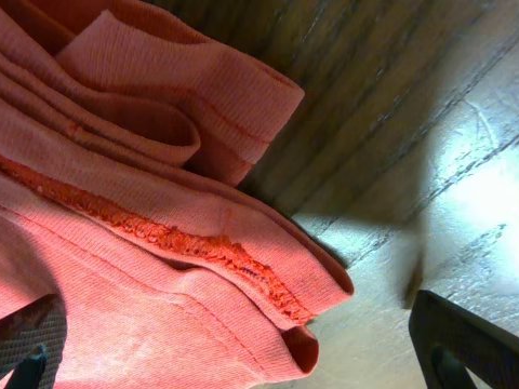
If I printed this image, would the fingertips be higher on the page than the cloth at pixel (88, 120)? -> No.
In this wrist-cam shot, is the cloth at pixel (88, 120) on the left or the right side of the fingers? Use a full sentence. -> Relative to my fingers, the cloth at pixel (88, 120) is on my left.
